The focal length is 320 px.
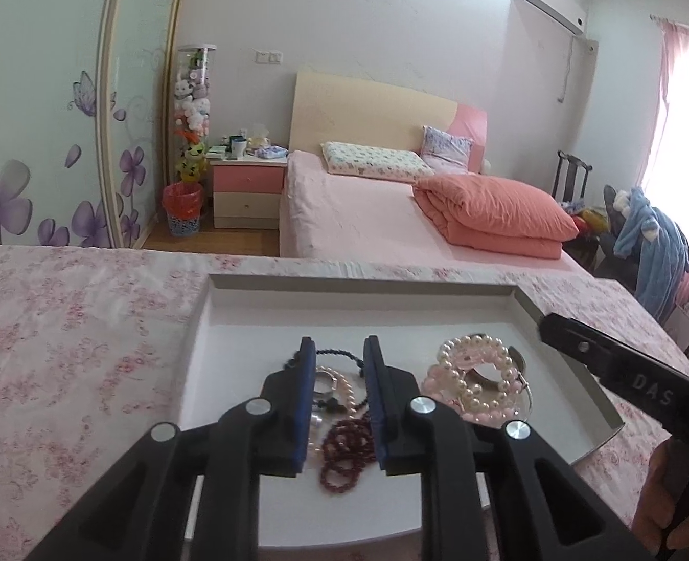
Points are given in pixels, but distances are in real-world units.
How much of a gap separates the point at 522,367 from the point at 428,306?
0.365 feet

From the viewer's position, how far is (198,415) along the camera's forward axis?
0.17 m

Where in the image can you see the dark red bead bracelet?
(346, 452)

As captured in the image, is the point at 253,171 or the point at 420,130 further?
the point at 420,130

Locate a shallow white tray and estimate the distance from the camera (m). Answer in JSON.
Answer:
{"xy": [360, 283], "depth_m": 0.281}

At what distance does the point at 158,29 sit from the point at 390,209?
1.74 meters

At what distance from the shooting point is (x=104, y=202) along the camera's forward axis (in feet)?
3.66

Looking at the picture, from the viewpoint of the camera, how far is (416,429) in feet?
0.24

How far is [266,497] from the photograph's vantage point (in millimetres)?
142

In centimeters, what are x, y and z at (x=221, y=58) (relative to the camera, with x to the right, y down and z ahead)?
(-79.9, -143.3, 155.0)

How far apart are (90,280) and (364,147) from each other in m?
1.91

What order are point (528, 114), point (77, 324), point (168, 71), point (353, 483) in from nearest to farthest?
point (353, 483), point (77, 324), point (168, 71), point (528, 114)

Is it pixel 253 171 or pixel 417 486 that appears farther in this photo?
pixel 253 171

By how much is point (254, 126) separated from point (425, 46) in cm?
134.9

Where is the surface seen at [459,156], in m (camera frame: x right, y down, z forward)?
(0.838, -0.886, 2.042)

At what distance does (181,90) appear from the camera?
4.755ft

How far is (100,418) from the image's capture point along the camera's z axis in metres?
0.15

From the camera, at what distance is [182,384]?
0.17 metres

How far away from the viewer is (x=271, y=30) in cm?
151.4
